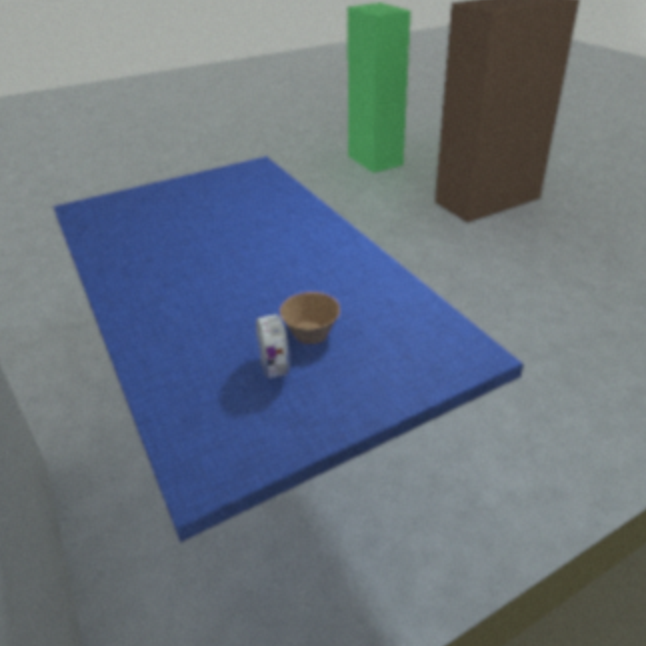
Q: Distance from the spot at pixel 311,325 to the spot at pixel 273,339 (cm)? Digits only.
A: 14
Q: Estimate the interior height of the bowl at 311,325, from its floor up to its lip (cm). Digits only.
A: 4
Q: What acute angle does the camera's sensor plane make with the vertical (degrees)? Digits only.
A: 39
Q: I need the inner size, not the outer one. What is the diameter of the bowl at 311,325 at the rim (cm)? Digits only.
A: 9
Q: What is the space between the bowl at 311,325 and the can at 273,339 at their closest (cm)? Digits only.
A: 1
